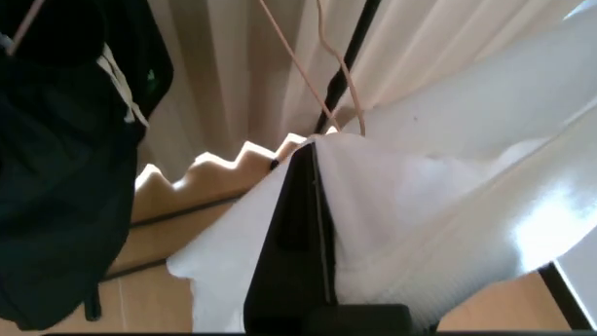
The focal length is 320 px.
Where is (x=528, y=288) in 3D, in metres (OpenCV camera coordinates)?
(1.000, 0.527, 1.379)

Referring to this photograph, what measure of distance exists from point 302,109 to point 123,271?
886mm

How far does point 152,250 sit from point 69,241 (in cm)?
85.7

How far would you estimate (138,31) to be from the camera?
512 mm

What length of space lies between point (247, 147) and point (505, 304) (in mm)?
1280

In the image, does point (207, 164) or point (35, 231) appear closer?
point (35, 231)

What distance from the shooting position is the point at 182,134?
106.3 cm

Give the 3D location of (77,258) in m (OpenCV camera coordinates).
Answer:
(-0.305, 0.125, 0.438)

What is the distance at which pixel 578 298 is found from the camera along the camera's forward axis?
1.279m

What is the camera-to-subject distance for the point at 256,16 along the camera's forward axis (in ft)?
2.512

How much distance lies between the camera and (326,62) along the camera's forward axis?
1006 millimetres

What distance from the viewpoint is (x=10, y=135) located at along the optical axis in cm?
29.1

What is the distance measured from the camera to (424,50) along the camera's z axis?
41.31 inches

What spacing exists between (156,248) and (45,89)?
0.981 metres

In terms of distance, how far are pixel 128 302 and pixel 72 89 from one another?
0.989 metres

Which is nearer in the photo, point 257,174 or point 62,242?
point 62,242

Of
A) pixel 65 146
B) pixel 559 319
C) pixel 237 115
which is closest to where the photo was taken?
pixel 65 146

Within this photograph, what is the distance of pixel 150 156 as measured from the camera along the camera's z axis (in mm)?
1037

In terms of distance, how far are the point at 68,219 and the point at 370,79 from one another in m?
1.006

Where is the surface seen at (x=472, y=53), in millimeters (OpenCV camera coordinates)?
(638, -423, 1166)

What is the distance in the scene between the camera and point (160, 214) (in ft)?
4.019

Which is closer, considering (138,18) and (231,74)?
(138,18)

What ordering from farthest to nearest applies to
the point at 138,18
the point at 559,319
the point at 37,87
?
the point at 559,319, the point at 138,18, the point at 37,87
